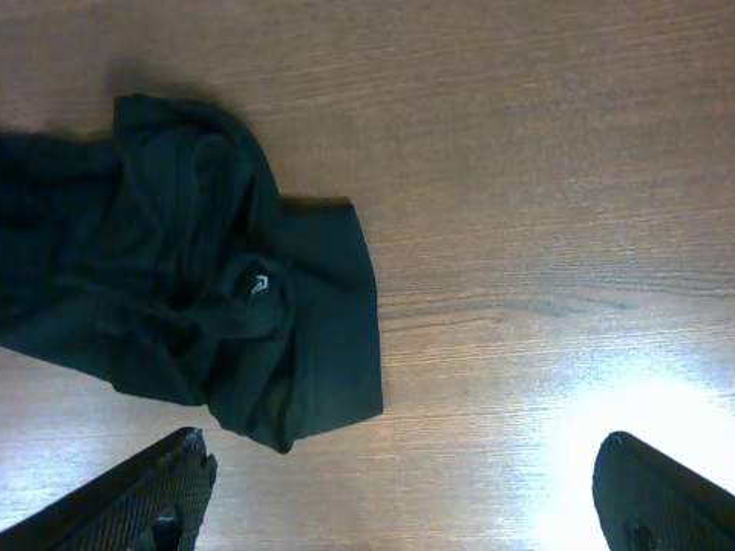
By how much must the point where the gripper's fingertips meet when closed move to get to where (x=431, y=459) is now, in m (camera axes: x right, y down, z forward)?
(0.045, 0.114, 0.304)

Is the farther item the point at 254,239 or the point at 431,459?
the point at 431,459

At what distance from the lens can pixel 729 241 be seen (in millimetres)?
344

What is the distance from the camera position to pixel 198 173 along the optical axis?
344 millimetres

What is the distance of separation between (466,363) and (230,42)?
30.2 cm

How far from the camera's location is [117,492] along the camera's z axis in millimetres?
69

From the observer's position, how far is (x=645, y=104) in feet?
1.116

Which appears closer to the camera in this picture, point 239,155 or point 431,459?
point 239,155

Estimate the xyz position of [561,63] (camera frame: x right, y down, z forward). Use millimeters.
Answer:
(139, -152, 345)

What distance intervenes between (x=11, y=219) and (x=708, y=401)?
55.5 cm

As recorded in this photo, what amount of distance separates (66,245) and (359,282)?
222 mm

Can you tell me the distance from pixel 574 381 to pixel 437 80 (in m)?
0.250

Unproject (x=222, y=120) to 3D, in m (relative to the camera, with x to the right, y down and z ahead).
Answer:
(-0.103, -0.111, 0.361)

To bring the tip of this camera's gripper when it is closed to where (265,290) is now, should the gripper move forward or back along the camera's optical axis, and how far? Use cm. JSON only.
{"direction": "forward", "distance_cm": 24.3}

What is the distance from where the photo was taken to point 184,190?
34.5 cm

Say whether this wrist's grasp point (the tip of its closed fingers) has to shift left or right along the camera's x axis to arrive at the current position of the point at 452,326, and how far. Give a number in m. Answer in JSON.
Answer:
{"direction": "right", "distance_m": 0.060}

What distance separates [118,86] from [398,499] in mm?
396

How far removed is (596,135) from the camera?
0.348 metres

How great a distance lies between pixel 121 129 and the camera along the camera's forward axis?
1.137 feet

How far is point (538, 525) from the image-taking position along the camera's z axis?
394mm

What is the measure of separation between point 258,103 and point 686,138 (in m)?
0.315

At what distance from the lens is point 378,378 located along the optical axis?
389 mm

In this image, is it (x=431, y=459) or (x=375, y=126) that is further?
(x=431, y=459)

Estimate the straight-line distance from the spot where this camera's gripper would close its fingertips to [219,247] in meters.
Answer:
0.286

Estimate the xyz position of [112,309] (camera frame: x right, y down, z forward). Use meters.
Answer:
(-0.192, 0.026, 0.388)
